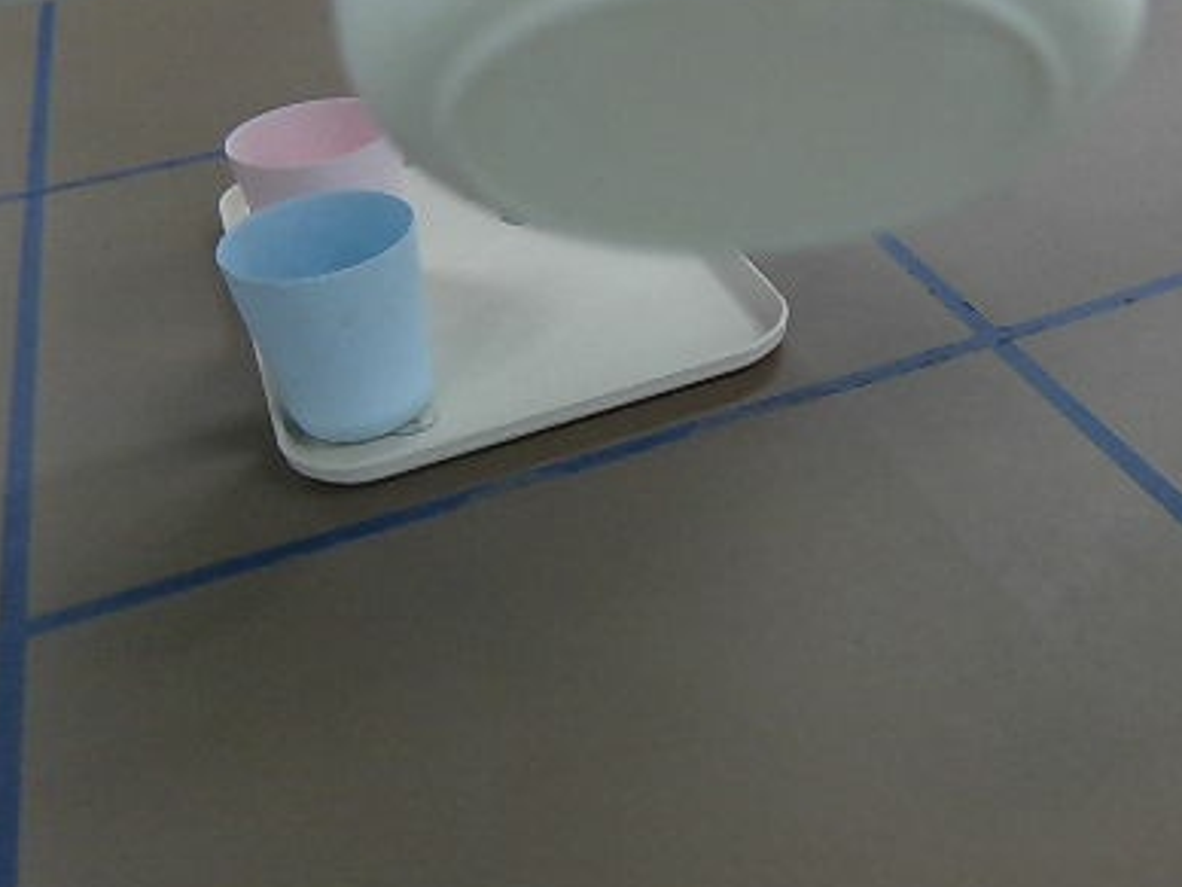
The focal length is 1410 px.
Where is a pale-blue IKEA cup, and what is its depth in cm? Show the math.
Location: (360, 315)
Edge pixels: (312, 197), (338, 440)
Apparent size = √((338 − 312)² + (440 − 197)²) = 244 px
True size ≈ 10.4 cm
Distance = focal length × true size / apparent size = 1410 × 10.4 / 244 = 60.1 cm
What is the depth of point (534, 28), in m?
0.178
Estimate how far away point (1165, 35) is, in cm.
90.4
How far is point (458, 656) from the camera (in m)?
0.473
